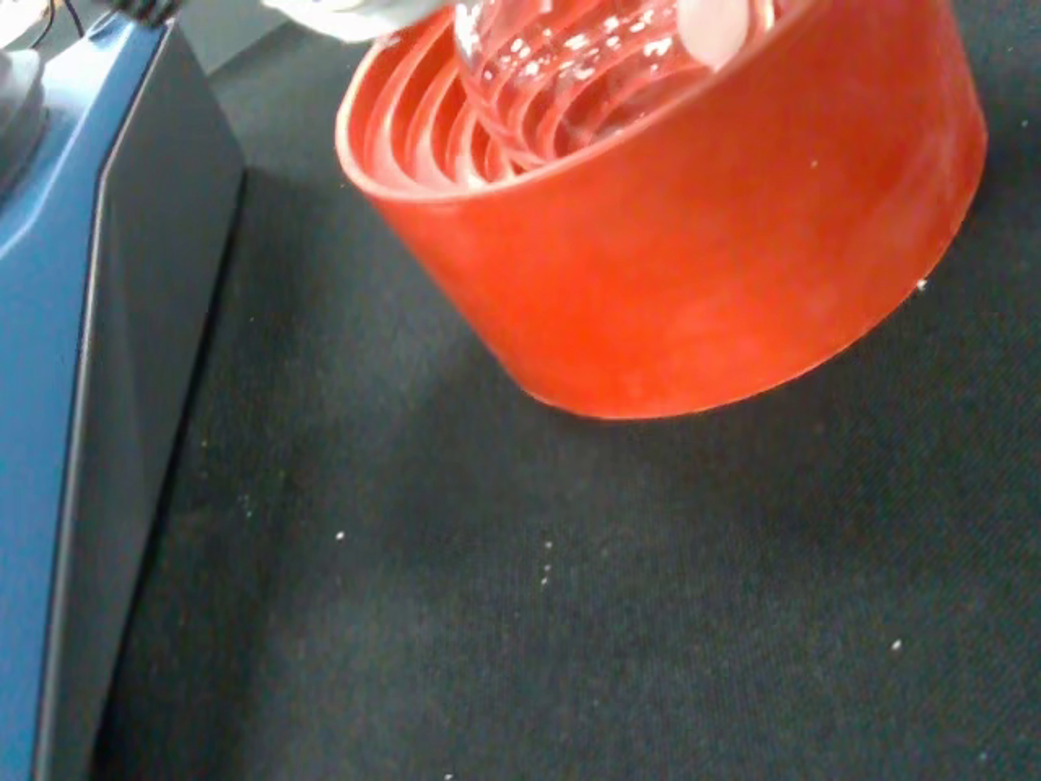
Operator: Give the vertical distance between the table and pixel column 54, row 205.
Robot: 0.053 meters
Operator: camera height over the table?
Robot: 0.110 meters
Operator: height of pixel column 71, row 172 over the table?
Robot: 0.053 meters
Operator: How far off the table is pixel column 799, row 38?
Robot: 0.047 meters
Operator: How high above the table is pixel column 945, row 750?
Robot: 0.000 meters
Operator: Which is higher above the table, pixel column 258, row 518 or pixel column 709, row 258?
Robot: pixel column 709, row 258
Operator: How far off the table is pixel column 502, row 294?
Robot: 0.030 meters
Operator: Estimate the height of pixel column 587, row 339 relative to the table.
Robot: 0.019 meters
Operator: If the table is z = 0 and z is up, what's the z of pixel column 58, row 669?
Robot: 0.022 meters
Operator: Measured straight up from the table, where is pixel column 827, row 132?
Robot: 0.033 meters
